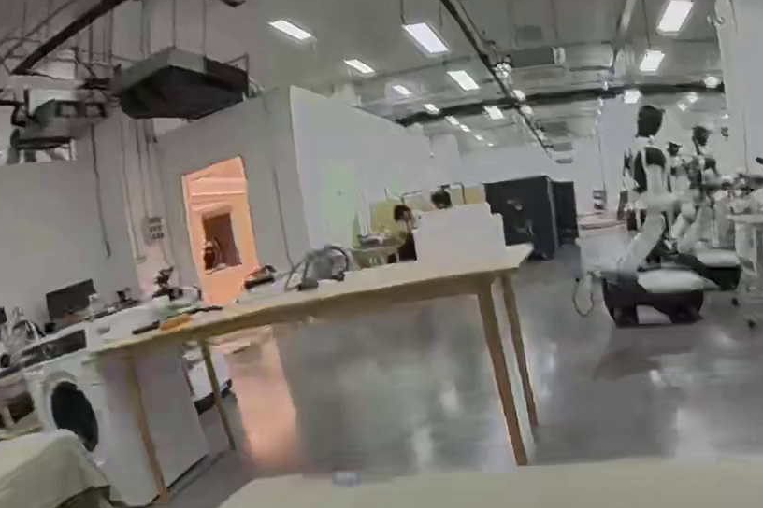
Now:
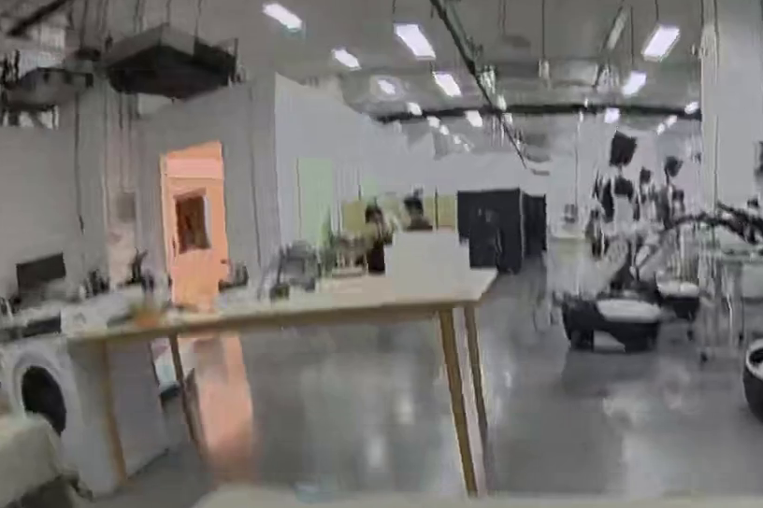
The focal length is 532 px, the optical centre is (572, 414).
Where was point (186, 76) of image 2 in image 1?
[198, 94]
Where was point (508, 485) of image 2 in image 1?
[556, 459]
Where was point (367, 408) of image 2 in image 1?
[411, 402]
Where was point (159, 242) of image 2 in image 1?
[188, 259]
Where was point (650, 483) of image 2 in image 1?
[705, 450]
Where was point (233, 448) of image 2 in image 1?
[277, 452]
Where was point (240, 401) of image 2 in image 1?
[282, 405]
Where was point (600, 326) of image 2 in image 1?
[643, 300]
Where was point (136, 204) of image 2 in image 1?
[162, 226]
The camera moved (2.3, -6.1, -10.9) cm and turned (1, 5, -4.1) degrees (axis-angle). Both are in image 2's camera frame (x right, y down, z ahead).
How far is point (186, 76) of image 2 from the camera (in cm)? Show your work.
Match in image 1: (198, 94)
Lens distortion: too large to triangulate
Depth by eye ≈ 439.0 cm
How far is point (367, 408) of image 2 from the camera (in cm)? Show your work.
Match in image 1: (411, 402)
Lens distortion: too large to triangulate
Depth by eye ≈ 294.3 cm
